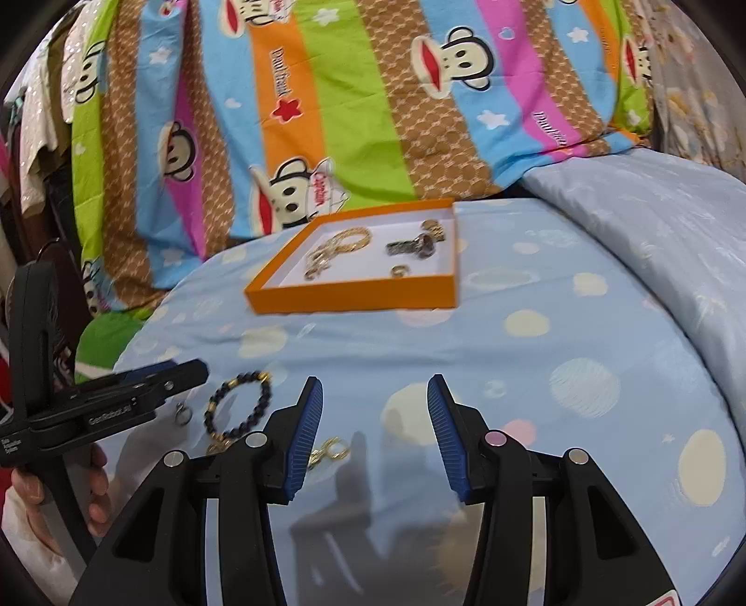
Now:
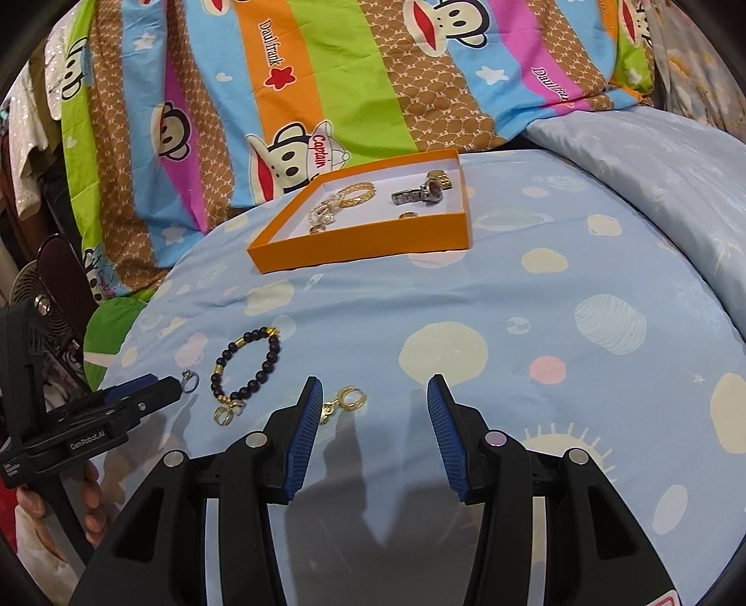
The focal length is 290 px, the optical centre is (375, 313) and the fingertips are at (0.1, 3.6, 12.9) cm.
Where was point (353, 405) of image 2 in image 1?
[338, 455]
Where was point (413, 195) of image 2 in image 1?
[406, 246]
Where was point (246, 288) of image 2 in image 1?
[242, 328]
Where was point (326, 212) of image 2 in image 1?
[322, 257]
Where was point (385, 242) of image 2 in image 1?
[377, 296]
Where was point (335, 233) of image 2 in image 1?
[329, 286]
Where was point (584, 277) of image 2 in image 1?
[564, 341]
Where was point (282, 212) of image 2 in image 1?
[279, 253]
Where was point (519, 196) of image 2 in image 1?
[510, 251]
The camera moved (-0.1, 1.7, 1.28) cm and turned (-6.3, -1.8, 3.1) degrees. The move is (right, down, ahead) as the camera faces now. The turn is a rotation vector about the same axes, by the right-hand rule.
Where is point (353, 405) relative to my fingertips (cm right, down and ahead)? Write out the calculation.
Match in image 1: (338, 455)
Lens distortion: too large to triangulate
Estimated depth: about 14.5 cm
Right of the camera: about -1.1 cm
Down from the camera: about 4.8 cm
From the fingertips = (right, down, depth) - fingertips = (-1.1, 4.8, 14.5) - (0.1, 3.6, 12.9) = (-1.2, 1.2, 1.6) cm
Would closing now pinch that exact spot? maybe
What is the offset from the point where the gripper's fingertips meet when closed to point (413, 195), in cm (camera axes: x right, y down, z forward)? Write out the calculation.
Match in image 1: (406, 246)
Lens distortion: too large to triangulate
Estimated depth: about 29.6 cm
Right of the camera: about 4.2 cm
Down from the camera: about -13.0 cm
From the fingertips = (right, down, depth) - fingertips = (4.2, -13.0, 29.6) - (0.1, 3.6, 12.9) = (4.1, -16.6, 16.7) cm
Would closing now pinch that exact spot? no
